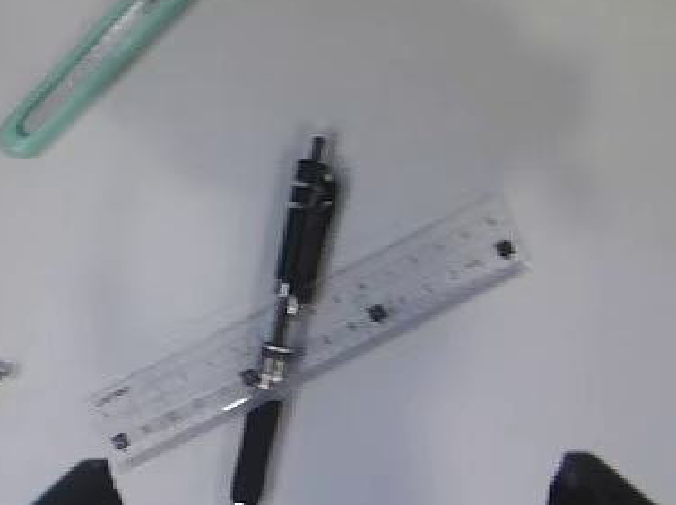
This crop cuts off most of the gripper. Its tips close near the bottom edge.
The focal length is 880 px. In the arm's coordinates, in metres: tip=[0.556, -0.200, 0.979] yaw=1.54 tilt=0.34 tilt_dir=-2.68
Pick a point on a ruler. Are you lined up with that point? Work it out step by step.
Ruler: pixel (468, 251)
Spot straight below the gripper: (404, 303)
Gap right in the image ≈ 0.022 m
Gap up in the image ≈ 0.018 m
Image right, in the arm's axes = (cos(yaw), sin(yaw)) = (cos(1.54), sin(1.54)) = (0.031, 1.000)
Image up, in the arm's axes = (-sin(yaw), cos(yaw)) = (-1.000, 0.031)
Move = gap right · image right + gap up · image up = 0.022 · (0.031, 1.000) + 0.018 · (-1.000, 0.031) = (-0.017, 0.023) m
Target = tip + move = (0.556, -0.200) + (-0.017, 0.023) = (0.539, -0.177) m
Distance to move = √((-0.017)² + 0.023²) = 0.029 m
Lined up (within 0.02 m)? 0.029 ≥ 0.02, so no
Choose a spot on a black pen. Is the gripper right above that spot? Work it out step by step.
Black pen: pixel (314, 188)
Spot straight below the gripper: (404, 303)
Gap right in the image ≈ -0.031 m
Gap up in the image ≈ 0.039 m
Image right, in the arm's axes = (cos(yaw), sin(yaw)) = (cos(1.54), sin(1.54)) = (0.031, 1.000)
Image up, in the arm's axes = (-sin(yaw), cos(yaw)) = (-1.000, 0.031)
Move = gap right · image right + gap up · image up = -0.031 · (0.031, 1.000) + 0.039 · (-1.000, 0.031) = (-0.040, -0.030) m
Target = tip + move = (0.556, -0.200) + (-0.040, -0.030) = (0.516, -0.230) m
Distance to move = √((-0.040)² + (-0.030)²) = 0.050 m
Lined up (within 0.02 m)? 0.050 ≥ 0.02, so no
